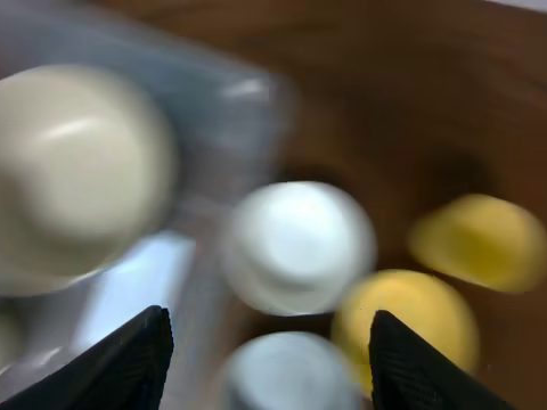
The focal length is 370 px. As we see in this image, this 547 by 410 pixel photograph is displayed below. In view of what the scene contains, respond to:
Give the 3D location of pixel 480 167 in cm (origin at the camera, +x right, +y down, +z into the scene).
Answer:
(22.7, -4.1, 40.9)

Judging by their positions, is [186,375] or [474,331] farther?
[474,331]

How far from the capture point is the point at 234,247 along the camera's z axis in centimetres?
37.6

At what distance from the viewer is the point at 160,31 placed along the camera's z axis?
39.8 cm

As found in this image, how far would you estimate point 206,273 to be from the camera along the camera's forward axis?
37.0 cm

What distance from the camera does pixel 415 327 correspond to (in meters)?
0.38

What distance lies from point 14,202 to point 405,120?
0.40 m

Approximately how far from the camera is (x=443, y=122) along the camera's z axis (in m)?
0.41

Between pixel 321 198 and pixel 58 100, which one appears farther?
pixel 321 198

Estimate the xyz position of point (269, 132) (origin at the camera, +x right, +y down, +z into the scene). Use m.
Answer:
(-0.004, -0.077, 0.394)

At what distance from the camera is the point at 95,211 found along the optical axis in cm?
34.8

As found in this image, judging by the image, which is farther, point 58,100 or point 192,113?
point 192,113

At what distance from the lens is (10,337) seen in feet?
1.14

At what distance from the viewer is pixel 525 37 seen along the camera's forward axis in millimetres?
434

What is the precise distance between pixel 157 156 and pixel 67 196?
0.346ft

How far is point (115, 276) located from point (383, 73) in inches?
14.05

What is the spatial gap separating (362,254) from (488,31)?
11.88 inches

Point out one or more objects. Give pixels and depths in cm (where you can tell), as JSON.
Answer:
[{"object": "white bowl", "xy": [296, 246], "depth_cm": 38.0}, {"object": "yellow bowl", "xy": [405, 319]}]
